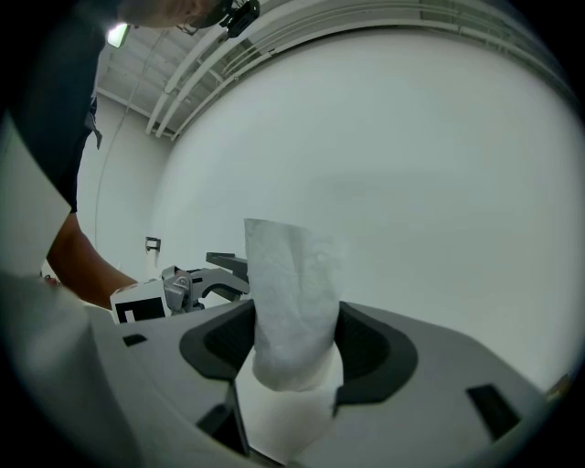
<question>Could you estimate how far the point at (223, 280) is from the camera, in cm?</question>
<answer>The camera is 19.2 cm from the point at (223, 280).</answer>
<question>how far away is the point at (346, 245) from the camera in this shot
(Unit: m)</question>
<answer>I'd estimate 0.251 m.</answer>
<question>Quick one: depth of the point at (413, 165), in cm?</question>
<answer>21.0 cm or so.</answer>
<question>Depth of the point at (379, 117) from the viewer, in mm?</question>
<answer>250 mm or so.</answer>
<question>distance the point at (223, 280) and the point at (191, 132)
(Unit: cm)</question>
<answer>Looks like 154.9 cm.</answer>
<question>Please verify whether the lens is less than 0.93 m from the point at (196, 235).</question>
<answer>Yes</answer>
